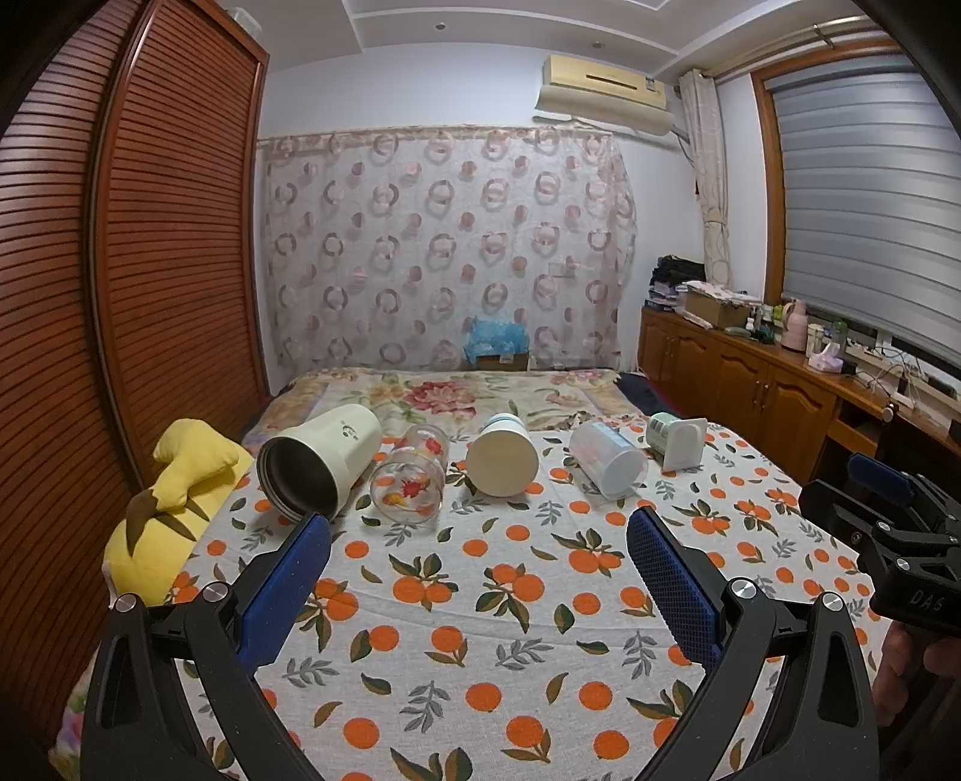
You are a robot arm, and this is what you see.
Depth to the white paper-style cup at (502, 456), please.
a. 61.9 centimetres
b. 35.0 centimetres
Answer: b
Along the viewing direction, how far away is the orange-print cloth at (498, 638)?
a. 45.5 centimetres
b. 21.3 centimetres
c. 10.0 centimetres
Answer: b
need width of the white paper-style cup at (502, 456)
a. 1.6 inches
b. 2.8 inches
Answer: b
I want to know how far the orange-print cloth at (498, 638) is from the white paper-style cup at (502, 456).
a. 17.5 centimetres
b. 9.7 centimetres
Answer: a
